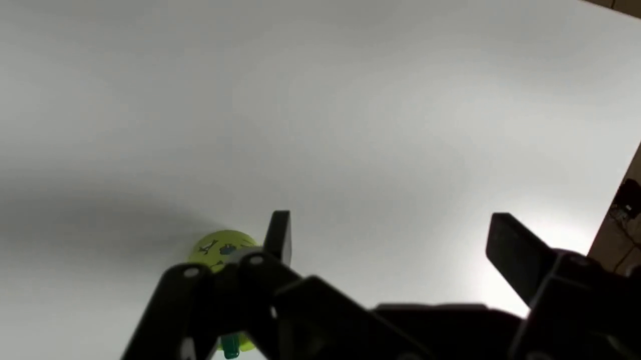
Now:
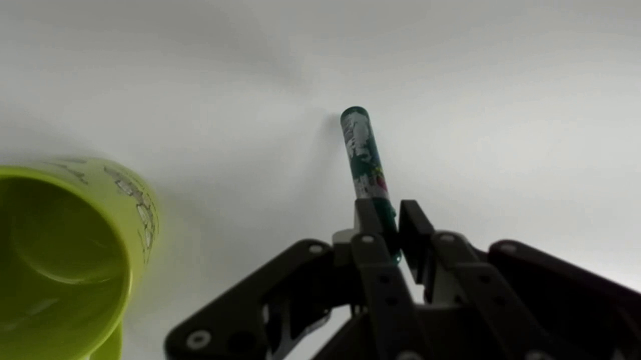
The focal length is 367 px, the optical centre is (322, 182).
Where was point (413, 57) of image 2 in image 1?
[401, 151]
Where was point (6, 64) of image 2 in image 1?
[181, 197]
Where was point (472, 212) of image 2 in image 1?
[437, 230]
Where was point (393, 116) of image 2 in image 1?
[389, 186]
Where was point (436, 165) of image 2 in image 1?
[415, 208]
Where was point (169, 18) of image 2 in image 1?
[260, 158]
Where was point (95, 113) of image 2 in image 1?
[226, 213]
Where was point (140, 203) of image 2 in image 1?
hidden
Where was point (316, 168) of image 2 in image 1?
[343, 221]
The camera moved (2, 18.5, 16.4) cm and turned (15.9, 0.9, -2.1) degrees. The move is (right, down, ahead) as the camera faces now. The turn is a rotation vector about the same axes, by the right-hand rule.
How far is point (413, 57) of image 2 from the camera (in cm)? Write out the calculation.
Same point in image 1: (401, 151)
Lens distortion: small
Without the rotation = (401, 151) rotated by (-15.9, -0.9, 2.1) degrees = (395, 257)
Disparity in y = 257 - 57 = 200 px
Pixels from centre = 257 - 182 = 75 px
Depth = (focal length * move down - pixels from centre * move ahead) / disparity = (367 * 18.5 - 75 * 16.4) / 200 = (6789.5 - 1230) / 200 = 5559.5 / 200 = 27.8 cm
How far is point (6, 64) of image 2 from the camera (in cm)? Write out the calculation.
Same point in image 1: (181, 197)
Lens distortion: small
Without the rotation = (181, 197) rotated by (-15.9, -0.9, 2.1) degrees = (165, 298)
Disparity in y = 298 - 64 = 234 px
Pixels from centre = 298 - 182 = 116 px
Depth = (focal length * move down - pixels from centre * move ahead) / disparity = (367 * 18.5 - 116 * 16.4) / 234 = (6789.5 - 1902.4) / 234 = 4887.1 / 234 = 20.9 cm
